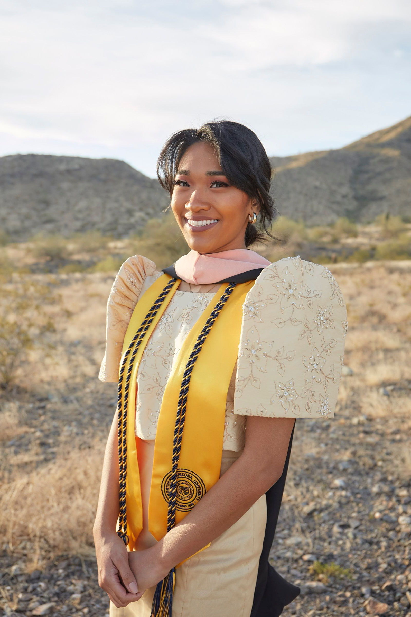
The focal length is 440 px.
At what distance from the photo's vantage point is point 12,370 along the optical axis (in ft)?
20.5

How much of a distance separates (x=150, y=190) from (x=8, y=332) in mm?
48848

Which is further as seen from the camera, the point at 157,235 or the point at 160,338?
the point at 157,235

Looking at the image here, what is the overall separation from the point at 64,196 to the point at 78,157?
1097cm

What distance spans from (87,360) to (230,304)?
255 inches

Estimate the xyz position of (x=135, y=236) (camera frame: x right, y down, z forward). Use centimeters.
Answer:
(-402, -412, 2541)

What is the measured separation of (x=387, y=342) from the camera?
25.0 ft

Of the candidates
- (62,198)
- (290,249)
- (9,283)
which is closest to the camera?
(9,283)

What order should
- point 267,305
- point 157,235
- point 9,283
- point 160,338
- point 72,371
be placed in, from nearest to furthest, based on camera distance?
point 267,305 < point 160,338 < point 72,371 < point 9,283 < point 157,235

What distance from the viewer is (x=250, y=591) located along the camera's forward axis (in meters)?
1.33

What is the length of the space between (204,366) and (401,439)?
12.8ft

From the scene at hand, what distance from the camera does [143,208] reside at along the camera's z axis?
163 feet

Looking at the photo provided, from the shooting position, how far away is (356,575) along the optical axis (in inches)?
105

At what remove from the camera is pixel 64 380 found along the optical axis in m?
6.56

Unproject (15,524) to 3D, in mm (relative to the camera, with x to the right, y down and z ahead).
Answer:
(-1271, 1441, 2955)

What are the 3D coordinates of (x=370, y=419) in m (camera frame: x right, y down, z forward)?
(1.84, 1.23, 4.93)

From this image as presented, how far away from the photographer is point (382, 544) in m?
2.91

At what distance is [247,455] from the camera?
1.16 m

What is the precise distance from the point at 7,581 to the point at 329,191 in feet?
186

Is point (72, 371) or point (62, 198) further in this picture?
point (62, 198)

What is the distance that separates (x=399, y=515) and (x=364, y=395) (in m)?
2.45

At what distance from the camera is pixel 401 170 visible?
2207 inches

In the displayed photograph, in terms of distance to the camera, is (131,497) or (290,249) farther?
(290,249)
